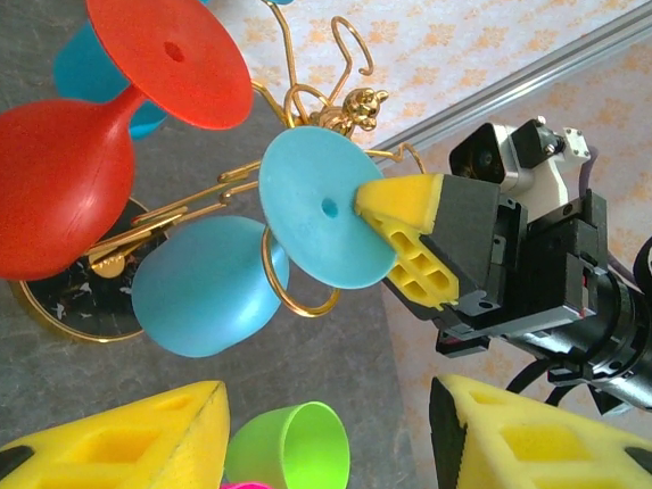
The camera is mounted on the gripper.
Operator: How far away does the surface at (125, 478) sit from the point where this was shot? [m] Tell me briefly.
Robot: The surface at (125, 478) is at a depth of 0.058 m.
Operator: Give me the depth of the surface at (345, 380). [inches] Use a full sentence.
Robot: Seen from the camera, the surface at (345, 380) lies at a depth of 27.3 in.
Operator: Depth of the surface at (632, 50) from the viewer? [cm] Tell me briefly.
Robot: The depth of the surface at (632, 50) is 73.3 cm.
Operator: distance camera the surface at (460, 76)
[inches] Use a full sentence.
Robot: The surface at (460, 76) has a depth from the camera of 32.0 in.
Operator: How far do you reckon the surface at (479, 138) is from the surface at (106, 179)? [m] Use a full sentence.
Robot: In the real scene, the surface at (479, 138) and the surface at (106, 179) are separated by 0.207 m, point to point.
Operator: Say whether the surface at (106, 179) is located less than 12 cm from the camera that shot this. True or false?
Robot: False.
